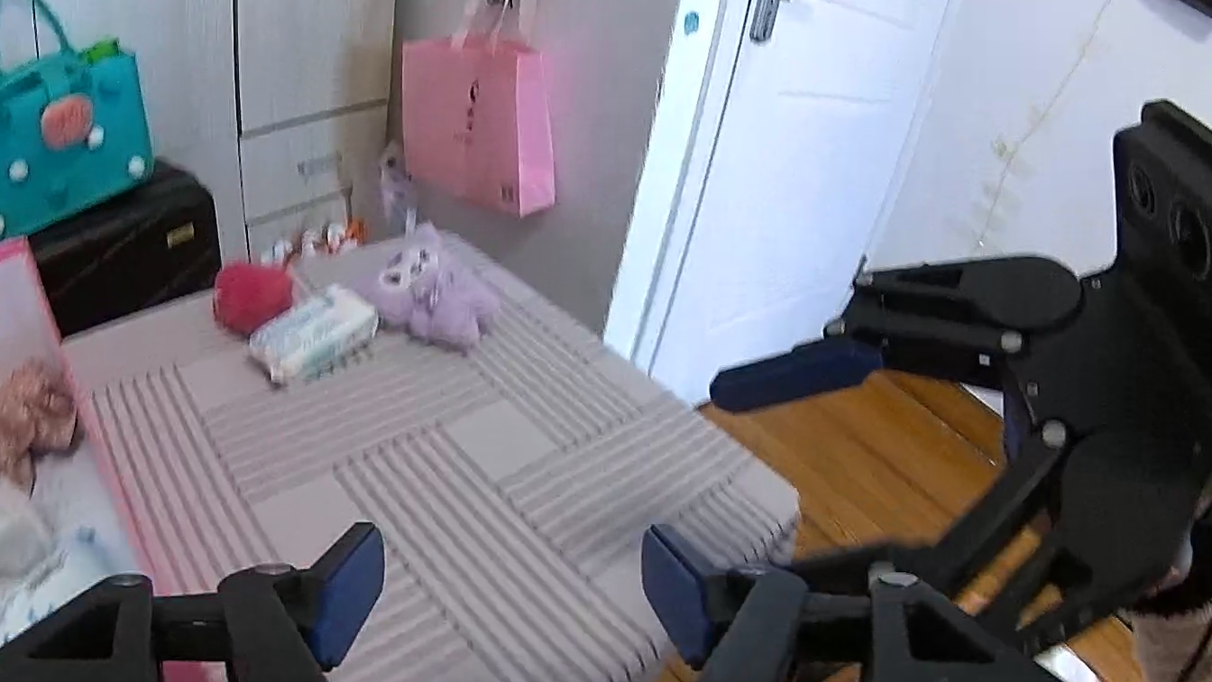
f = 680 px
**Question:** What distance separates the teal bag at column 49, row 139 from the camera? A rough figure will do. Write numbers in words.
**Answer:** Sixty-nine centimetres

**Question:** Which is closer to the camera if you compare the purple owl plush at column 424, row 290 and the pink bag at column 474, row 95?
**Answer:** The purple owl plush

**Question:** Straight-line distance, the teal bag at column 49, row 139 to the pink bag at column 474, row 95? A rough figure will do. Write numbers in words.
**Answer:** Sixty-five centimetres

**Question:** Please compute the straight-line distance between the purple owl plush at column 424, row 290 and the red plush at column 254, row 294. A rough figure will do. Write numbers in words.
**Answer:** Twelve centimetres

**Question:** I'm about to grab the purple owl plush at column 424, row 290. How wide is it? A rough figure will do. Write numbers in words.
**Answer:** Six centimetres

